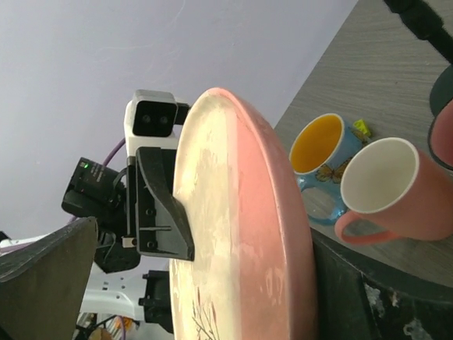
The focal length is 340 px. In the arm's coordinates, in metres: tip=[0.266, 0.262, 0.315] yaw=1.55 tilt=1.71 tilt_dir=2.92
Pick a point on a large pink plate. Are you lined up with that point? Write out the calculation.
Large pink plate: at (244, 290)
Where the gripper would land if it went straight down: (239, 252)
Gap right in the image ≈ -0.007 m
Gap up in the image ≈ -0.014 m
Image right, in the arm's axes = (cos(yaw), sin(yaw)) = (cos(1.55), sin(1.55)) = (0.021, 1.000)
Image up, in the arm's axes = (-sin(yaw), cos(yaw)) = (-1.000, 0.021)
Move = gap right × image right + gap up × image up = -0.007 × (0.021, 1.000) + (-0.014) × (-1.000, 0.021) = (0.014, -0.007) m
New position = tip + move = (0.266, 0.262) + (0.014, -0.007) = (0.280, 0.255) m
Distance to move = √(0.014² + (-0.007)²) = 0.016 m
Lined up (within 0.02 m)? 0.016 < 0.02, so yes
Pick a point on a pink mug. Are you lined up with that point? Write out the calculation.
Pink mug: at (416, 190)
Where the gripper would land if it went straight down: (239, 252)
Gap right in the image ≈ 0.056 m
Gap up in the image ≈ 0.124 m
Image right, in the arm's axes = (cos(yaw), sin(yaw)) = (cos(1.55), sin(1.55)) = (0.021, 1.000)
Image up, in the arm's axes = (-sin(yaw), cos(yaw)) = (-1.000, 0.021)
Move = gap right × image right + gap up × image up = 0.056 × (0.021, 1.000) + 0.124 × (-1.000, 0.021) = (-0.123, 0.059) m
New position = tip + move = (0.266, 0.262) + (-0.123, 0.059) = (0.143, 0.321) m
Distance to move = √((-0.123)² + 0.059²) = 0.136 m
Lined up (within 0.02 m)? 0.136 ≥ 0.02, so no
